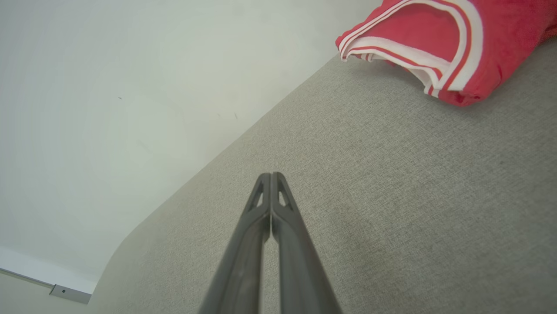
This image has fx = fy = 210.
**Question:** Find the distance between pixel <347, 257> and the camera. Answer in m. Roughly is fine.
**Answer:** Roughly 0.16 meters.

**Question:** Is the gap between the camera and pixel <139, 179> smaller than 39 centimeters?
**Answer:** nope

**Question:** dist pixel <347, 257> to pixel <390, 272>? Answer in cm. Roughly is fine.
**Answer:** I get 3 centimeters.

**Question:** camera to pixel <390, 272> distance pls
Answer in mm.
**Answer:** I'd say 142 millimeters.

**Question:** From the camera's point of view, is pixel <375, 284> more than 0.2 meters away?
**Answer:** nope

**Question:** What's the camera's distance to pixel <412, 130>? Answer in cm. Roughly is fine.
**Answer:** It's about 19 centimeters away.

